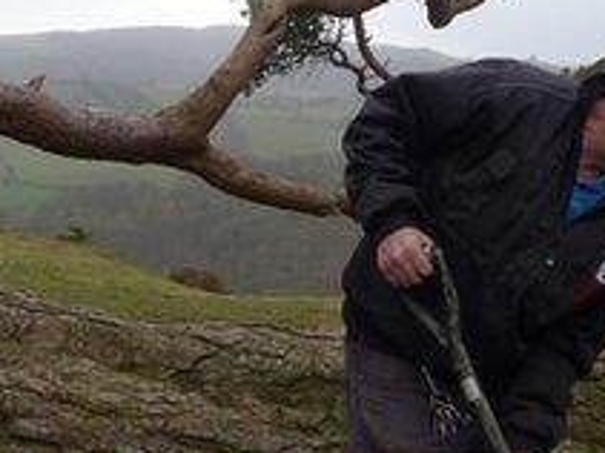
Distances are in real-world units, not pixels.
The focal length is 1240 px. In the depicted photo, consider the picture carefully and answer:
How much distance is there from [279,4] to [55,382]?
404 centimetres

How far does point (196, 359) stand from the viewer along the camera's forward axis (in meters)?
4.89

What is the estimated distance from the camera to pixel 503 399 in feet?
11.6

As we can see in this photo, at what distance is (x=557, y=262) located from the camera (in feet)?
11.1

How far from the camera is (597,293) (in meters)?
3.44

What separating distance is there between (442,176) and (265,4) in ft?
15.5

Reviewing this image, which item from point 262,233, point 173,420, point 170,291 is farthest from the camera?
point 262,233

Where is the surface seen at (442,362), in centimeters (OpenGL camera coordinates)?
(39, -38, -344)

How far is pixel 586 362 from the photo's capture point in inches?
141

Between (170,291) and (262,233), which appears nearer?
(170,291)

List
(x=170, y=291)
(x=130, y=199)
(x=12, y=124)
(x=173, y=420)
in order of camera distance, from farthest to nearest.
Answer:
(x=130, y=199) → (x=170, y=291) → (x=12, y=124) → (x=173, y=420)

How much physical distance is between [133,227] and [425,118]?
45879 mm

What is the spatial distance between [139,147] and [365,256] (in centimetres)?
411

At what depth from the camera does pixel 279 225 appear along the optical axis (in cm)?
4588

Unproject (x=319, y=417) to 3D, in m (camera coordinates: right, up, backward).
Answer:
(0.07, -0.72, -4.63)

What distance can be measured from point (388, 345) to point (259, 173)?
4.91 m

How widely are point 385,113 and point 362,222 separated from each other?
36cm

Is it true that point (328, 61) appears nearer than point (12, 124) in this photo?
No

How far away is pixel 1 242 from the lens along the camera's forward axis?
19.4 m

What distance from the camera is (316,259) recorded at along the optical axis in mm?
39421

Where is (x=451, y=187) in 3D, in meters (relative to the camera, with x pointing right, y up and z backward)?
(0.41, 0.11, -3.43)

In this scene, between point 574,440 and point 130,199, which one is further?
point 130,199

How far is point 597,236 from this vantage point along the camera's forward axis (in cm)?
341
